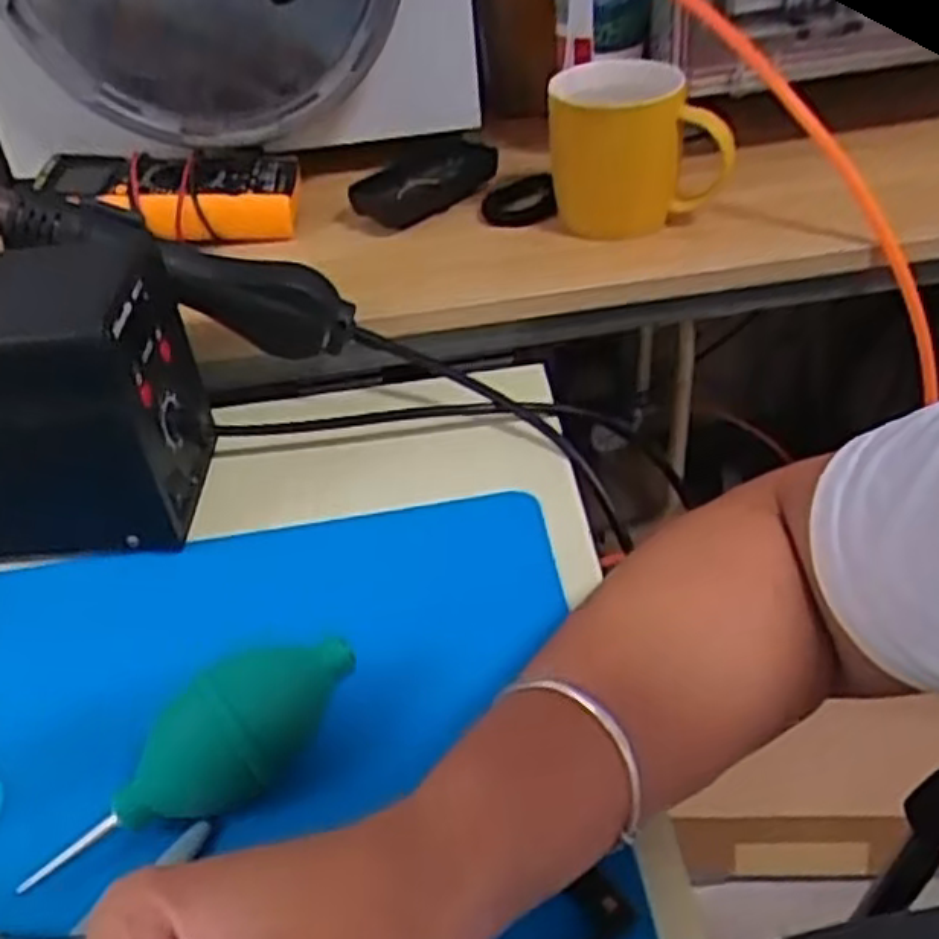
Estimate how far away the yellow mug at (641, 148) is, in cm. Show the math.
Edges: (549, 148), (735, 148)
Actual size ≈ 12.4 cm
Size in the image = 735 - 549 = 186 px
Focal length ≈ 990 px
Distance = focal length * actual size / size in the image = 990 * 12.4 / 186 = 66.0 cm
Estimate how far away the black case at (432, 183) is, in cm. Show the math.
Edges: (362, 216), (491, 145)
Actual size ≈ 10.7 cm
Size in the image = sqrt((491 - 362)^2 + (216 - 145)^2) = 147 px
Distance = focal length * actual size / size in the image = 990 * 10.7 / 147 = 72.1 cm
